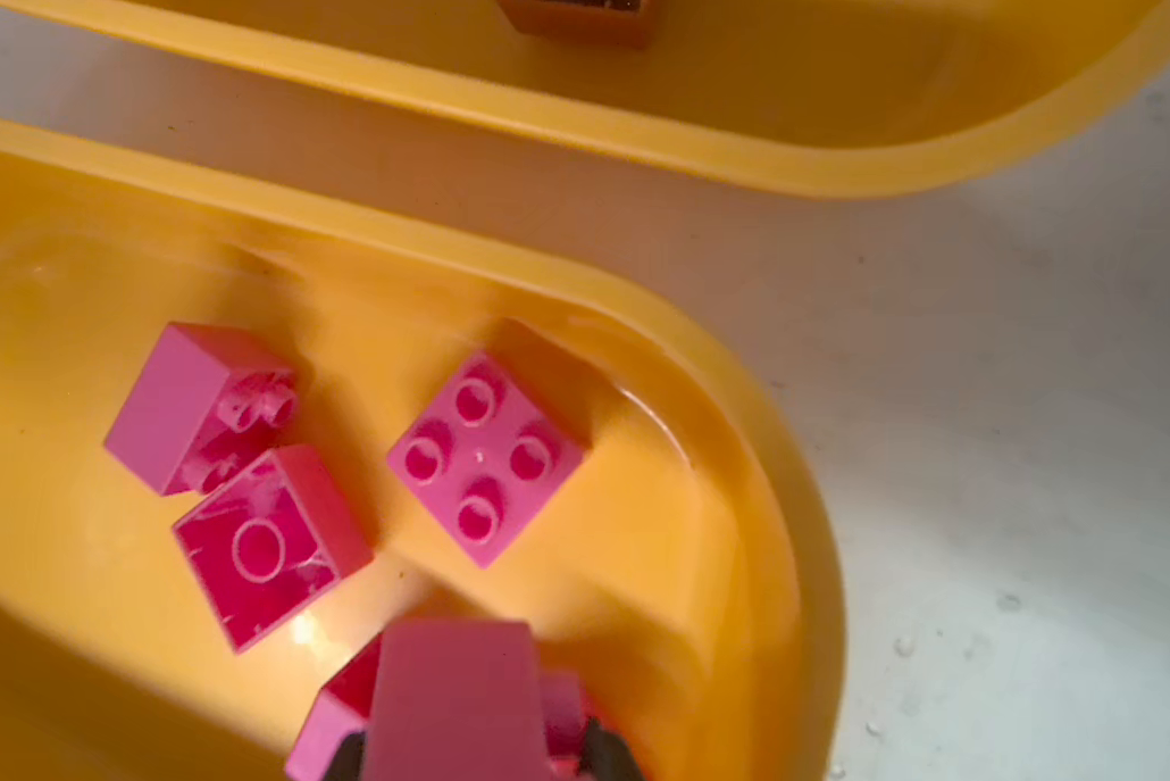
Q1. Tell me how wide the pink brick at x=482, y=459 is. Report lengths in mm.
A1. 31 millimeters

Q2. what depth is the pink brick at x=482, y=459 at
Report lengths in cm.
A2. 16 centimeters

